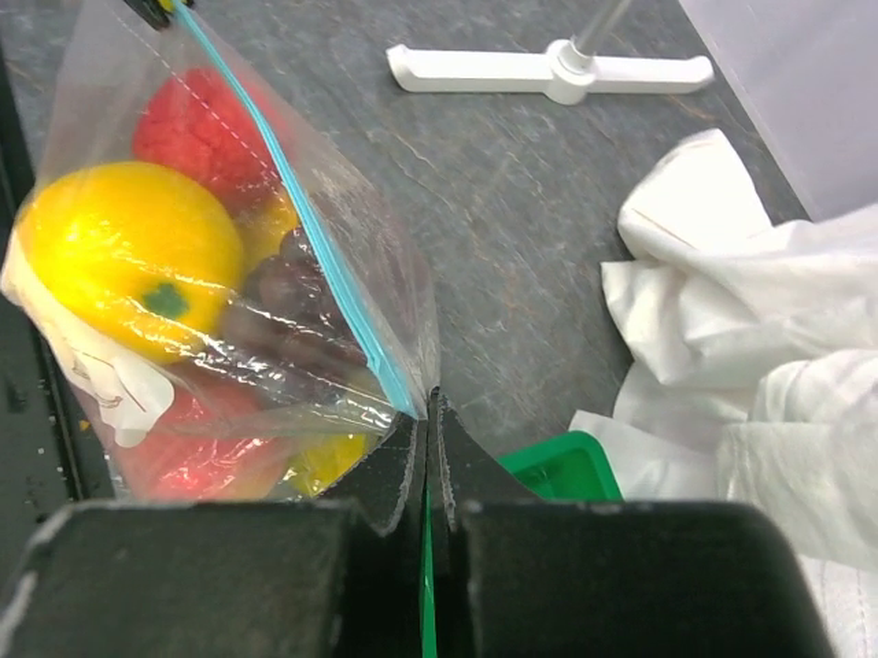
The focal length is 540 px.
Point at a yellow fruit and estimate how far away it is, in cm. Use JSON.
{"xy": [132, 246], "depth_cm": 18.9}
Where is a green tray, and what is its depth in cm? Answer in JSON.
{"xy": [565, 466], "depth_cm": 36.2}
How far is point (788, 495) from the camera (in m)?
0.180
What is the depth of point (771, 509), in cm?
18.6
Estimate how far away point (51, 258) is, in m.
0.181
